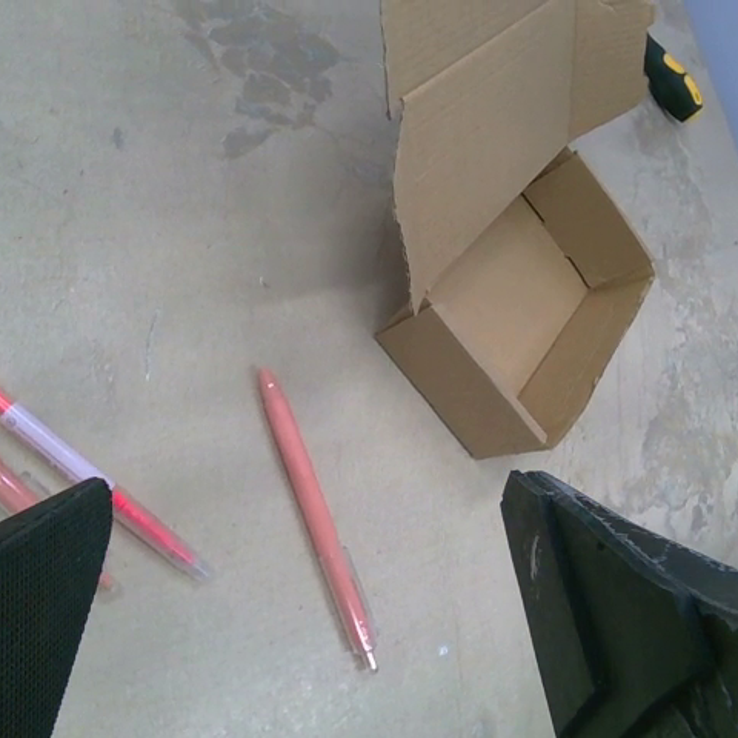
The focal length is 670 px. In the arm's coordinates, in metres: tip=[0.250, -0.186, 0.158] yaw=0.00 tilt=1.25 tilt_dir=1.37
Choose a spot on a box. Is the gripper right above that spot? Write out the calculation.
Box: pixel (512, 69)
Spot straight below the gripper: (146, 539)
Error right in the picture ≈ 0.128 m
Error up in the picture ≈ 0.223 m
Picture right, in the arm's axes = (cos(yaw), sin(yaw)) = (cos(0.00), sin(0.00)) = (1.000, 0.000)
Picture up, in the arm's axes = (-sin(yaw), cos(yaw)) = (0.000, 1.000)
Move = error right × picture right + error up × picture up = 0.128 × (1.000, 0.000) + 0.223 × (0.000, 1.000) = (0.128, 0.223) m
Target = tip + move = (0.250, -0.186) + (0.128, 0.223) = (0.378, 0.037) m
Length of the move = √(0.128² + 0.223²) = 0.257 m
Lined up (within 0.02 m)? 0.257 ≥ 0.02, so no
